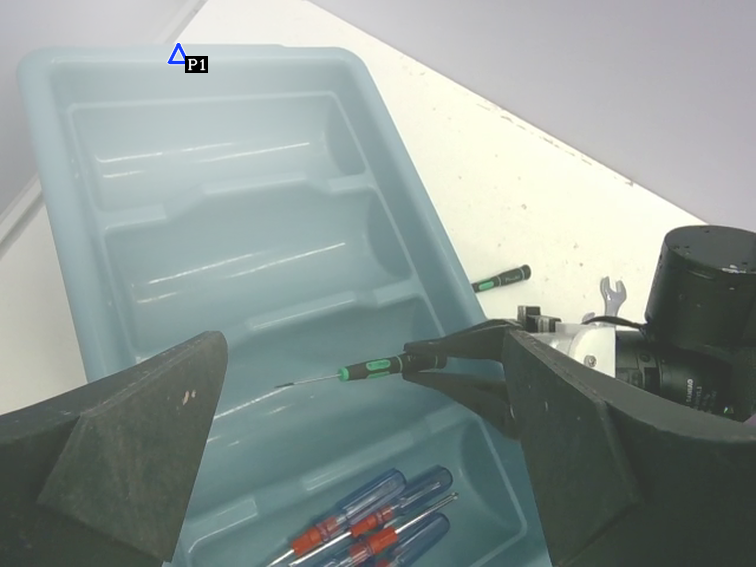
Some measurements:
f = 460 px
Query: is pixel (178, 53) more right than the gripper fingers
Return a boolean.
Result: false
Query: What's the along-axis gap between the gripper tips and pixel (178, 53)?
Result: approx. 0.324m
